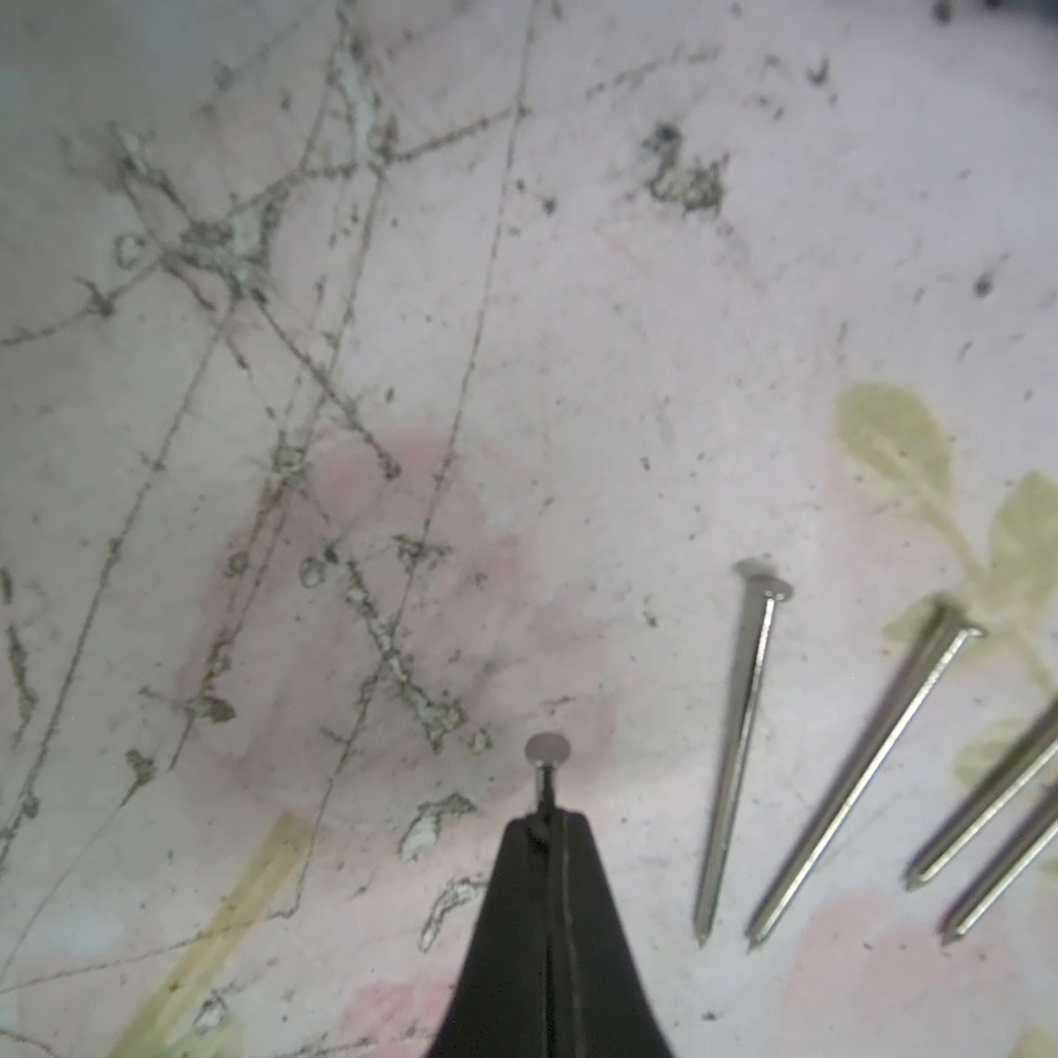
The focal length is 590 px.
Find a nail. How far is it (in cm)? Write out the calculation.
Position in the image: (951, 629)
Edges: (774, 883), (965, 616)
Size in pixels = sqrt((965 - 774)^2 + (883 - 616)^2) = 328 px
Actual size: about 6.0 cm
Distance from the camera = focal length * actual size / size in pixels = 590 * 6.0 / 328 = 10.8 cm
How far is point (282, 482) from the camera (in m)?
0.09
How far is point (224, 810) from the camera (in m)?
0.11
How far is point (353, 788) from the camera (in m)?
0.11
